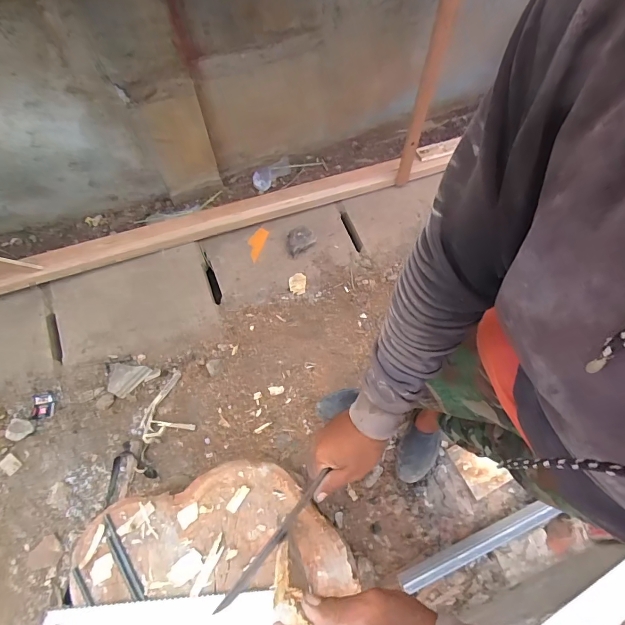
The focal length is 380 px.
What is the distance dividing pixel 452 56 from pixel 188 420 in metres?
1.64

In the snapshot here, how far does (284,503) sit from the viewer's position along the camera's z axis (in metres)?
0.66

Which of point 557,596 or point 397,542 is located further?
point 397,542

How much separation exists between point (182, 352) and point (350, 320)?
64.5 cm

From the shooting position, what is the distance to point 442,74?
4.770ft

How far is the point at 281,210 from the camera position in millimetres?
1575

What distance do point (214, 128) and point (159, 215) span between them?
0.42 m

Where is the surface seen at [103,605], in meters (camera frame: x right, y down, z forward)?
(-0.327, 0.460, 0.594)

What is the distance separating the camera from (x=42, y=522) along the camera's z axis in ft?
3.71

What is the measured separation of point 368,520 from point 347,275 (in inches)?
34.15

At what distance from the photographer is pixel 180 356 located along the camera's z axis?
1.39m

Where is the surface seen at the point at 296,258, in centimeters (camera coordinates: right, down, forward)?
(-6.6, -22.0, 154.6)

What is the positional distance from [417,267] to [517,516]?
0.95 metres

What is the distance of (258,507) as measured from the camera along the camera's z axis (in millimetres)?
657

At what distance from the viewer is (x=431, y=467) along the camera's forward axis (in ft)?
3.83

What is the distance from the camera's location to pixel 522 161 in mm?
233

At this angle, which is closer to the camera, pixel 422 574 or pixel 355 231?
pixel 422 574

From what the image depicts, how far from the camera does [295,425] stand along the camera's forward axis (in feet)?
4.15

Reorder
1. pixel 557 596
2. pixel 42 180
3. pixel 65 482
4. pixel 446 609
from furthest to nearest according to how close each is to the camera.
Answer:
pixel 42 180, pixel 65 482, pixel 446 609, pixel 557 596

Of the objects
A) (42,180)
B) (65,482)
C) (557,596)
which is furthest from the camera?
(42,180)

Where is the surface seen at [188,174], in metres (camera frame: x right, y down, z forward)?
(-0.511, -0.567, 1.561)

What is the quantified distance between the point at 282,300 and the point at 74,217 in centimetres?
94.5

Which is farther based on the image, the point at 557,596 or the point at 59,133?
the point at 59,133
